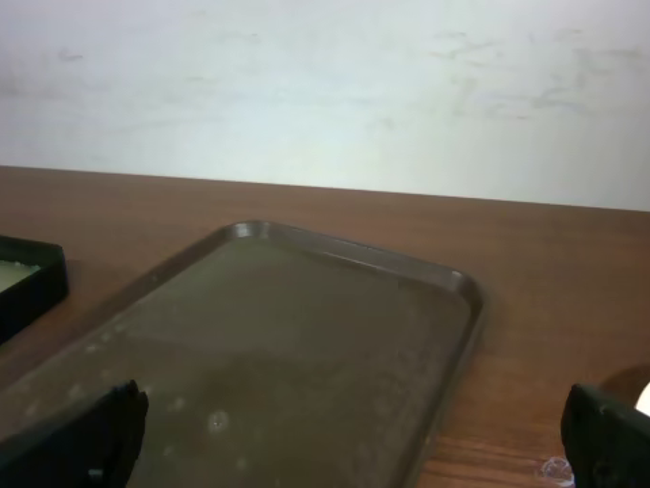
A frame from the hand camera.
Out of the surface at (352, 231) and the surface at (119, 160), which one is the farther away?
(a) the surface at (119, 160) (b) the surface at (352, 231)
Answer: (a)
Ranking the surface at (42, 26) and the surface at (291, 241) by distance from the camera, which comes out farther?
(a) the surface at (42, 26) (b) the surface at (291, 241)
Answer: (a)
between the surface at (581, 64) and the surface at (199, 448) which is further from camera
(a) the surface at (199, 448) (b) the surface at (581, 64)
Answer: (b)
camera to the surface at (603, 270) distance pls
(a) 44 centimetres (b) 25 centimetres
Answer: (a)
